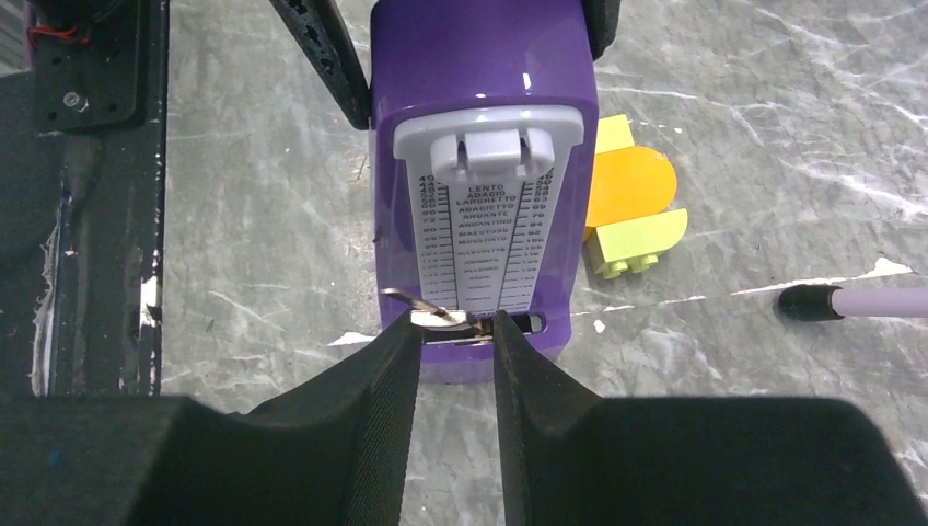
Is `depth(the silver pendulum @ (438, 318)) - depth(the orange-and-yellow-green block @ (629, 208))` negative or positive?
negative

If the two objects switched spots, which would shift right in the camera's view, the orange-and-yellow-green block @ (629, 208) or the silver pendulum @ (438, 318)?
the silver pendulum

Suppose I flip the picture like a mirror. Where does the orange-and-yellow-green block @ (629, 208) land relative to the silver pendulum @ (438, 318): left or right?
left

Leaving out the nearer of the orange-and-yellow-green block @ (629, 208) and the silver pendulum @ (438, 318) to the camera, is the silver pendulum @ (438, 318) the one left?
no

